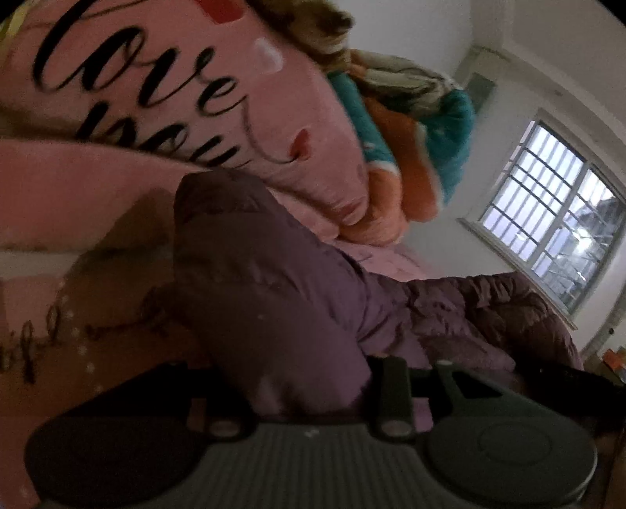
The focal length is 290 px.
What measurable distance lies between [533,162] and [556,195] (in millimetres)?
368

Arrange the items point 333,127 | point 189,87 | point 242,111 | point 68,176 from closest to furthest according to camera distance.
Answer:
point 68,176, point 189,87, point 242,111, point 333,127

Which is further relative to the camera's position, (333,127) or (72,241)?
(333,127)

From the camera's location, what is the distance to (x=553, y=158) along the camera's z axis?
192.6cm

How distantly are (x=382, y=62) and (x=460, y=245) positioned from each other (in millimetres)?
2095

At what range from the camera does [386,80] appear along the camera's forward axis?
0.541m

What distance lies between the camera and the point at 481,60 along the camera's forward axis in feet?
5.990

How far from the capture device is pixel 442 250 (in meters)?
2.389

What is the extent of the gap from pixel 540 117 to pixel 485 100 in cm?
58.4

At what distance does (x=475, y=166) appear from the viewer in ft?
7.151

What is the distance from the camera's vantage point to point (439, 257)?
7.886 ft

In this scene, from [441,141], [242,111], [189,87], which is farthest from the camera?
[441,141]

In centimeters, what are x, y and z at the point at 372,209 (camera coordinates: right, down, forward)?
(11.7, -12.6, 57.4)

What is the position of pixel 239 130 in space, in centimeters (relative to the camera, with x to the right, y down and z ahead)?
(-7.5, -14.3, 26.7)

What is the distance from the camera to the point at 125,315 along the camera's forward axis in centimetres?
18.5

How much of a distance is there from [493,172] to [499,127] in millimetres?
449

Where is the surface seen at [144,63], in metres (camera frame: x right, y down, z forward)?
(-0.130, -0.160, 0.156)

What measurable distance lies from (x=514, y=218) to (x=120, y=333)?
2.862 metres

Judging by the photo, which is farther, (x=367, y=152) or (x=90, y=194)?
(x=367, y=152)

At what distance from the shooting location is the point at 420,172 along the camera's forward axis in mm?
613

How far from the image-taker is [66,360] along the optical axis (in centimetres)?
12.6

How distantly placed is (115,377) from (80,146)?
0.560 feet

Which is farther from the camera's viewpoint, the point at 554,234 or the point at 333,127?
the point at 554,234
